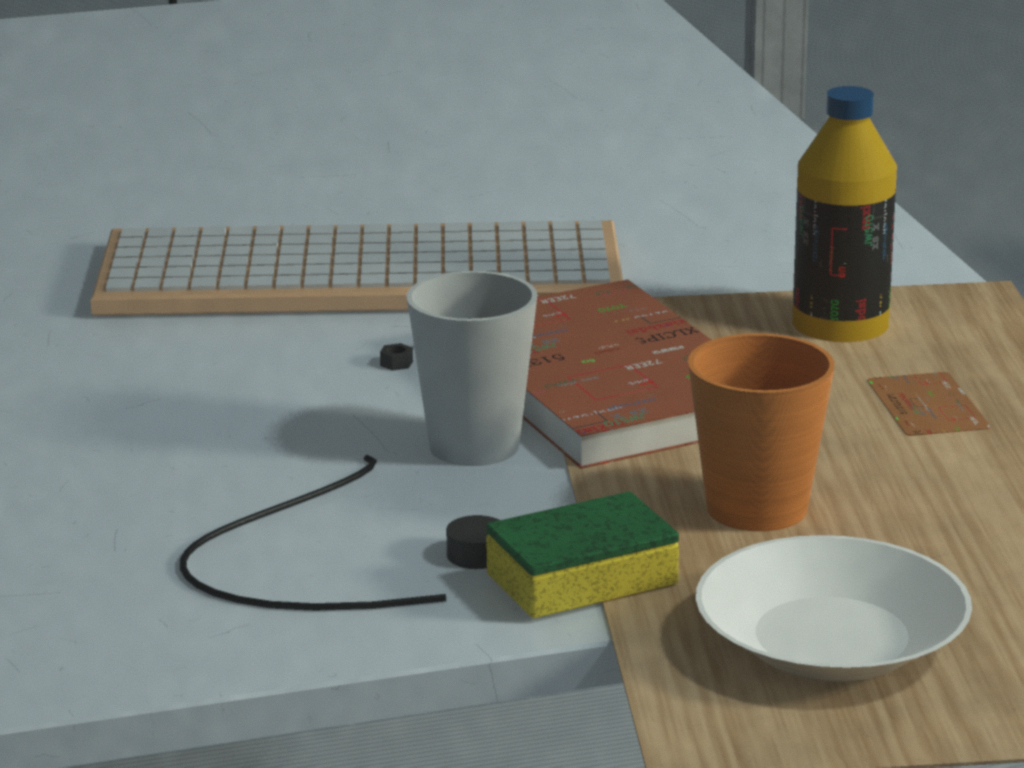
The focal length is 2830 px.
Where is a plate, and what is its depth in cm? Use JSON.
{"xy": [833, 605], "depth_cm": 151.5}
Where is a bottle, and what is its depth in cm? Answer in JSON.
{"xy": [844, 225], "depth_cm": 181.3}
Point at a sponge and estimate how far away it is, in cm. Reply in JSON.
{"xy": [582, 554], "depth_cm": 151.0}
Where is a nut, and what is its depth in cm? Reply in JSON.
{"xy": [396, 356], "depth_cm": 181.3}
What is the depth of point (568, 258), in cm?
194.0
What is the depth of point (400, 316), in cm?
189.8
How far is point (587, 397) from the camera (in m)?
1.718
